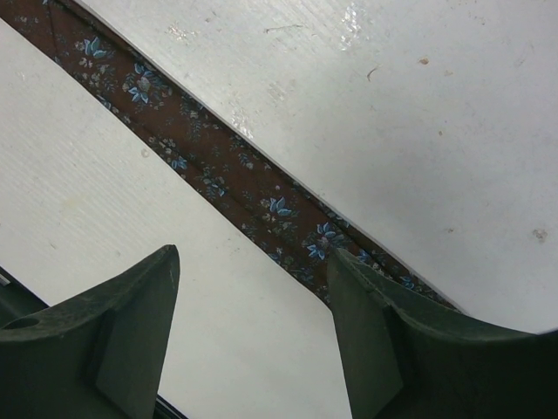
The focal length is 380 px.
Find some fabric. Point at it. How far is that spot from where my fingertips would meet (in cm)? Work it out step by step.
Where the fingertips would meet: at (251, 255), depth ≈ 14.9 cm
Fabric: at (282, 217), depth ≈ 25.2 cm
Ahead = object depth - fingertip depth = 25.2 - 14.9 = 10.3 cm
Right of the fingertips ≈ 1.8 cm
Down from the fingertips ≈ -1.2 cm
Straight-line distance = √(ahead² + right² + down²) = √(10.3² + 1.8² + (-1.2)²) = 10.5 cm
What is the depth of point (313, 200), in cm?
25.0
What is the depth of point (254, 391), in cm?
32.2
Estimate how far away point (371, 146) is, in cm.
23.5
